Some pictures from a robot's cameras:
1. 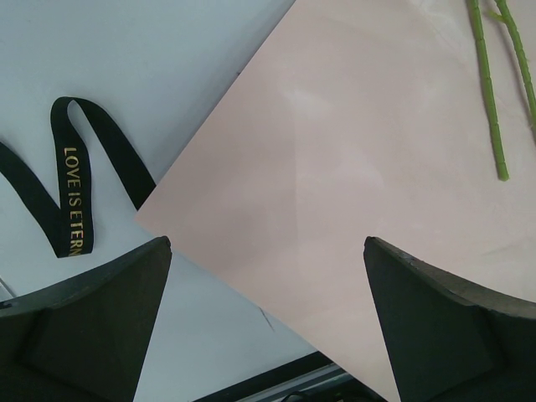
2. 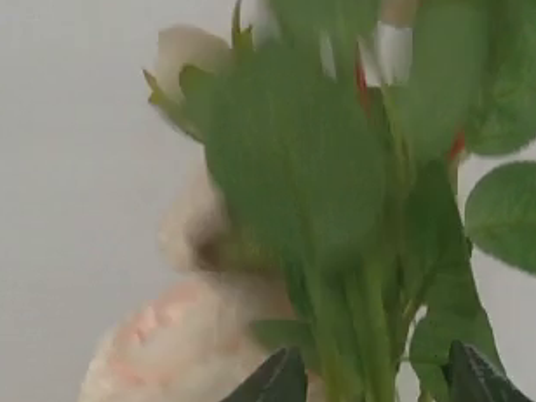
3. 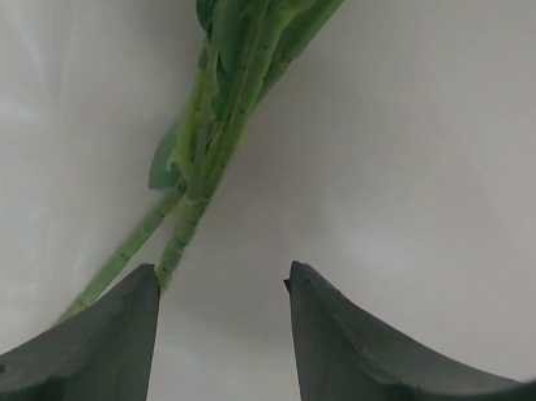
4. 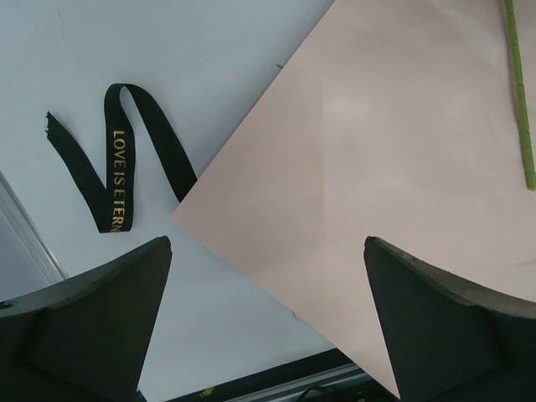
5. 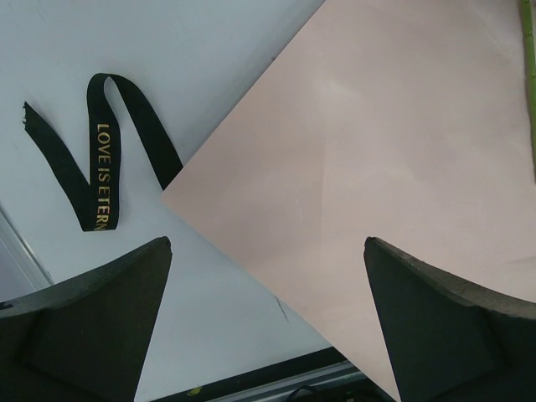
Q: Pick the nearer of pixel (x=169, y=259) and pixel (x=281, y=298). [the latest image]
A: pixel (x=169, y=259)
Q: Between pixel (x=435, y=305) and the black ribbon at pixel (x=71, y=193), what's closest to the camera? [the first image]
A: pixel (x=435, y=305)
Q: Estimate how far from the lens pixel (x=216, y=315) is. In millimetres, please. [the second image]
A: 155
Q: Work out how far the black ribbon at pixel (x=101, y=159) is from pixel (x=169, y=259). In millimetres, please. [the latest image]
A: 179
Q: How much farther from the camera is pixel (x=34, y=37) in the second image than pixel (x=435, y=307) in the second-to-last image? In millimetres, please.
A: 413
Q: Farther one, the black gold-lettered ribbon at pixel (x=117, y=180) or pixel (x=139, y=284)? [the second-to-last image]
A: black gold-lettered ribbon at pixel (x=117, y=180)
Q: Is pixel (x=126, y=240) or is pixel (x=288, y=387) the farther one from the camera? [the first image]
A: pixel (x=288, y=387)
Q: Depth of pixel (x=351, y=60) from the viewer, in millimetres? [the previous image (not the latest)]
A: 262
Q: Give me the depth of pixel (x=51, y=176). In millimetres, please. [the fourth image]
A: 315
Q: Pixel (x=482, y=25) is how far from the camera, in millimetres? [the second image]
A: 151
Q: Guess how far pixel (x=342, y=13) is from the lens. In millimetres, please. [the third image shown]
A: 149
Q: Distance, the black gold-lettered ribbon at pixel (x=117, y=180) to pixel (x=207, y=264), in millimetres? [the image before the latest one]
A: 115
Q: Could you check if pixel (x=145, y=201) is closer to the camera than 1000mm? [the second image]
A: yes
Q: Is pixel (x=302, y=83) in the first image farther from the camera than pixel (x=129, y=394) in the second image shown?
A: yes
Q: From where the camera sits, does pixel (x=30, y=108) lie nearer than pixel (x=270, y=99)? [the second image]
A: no
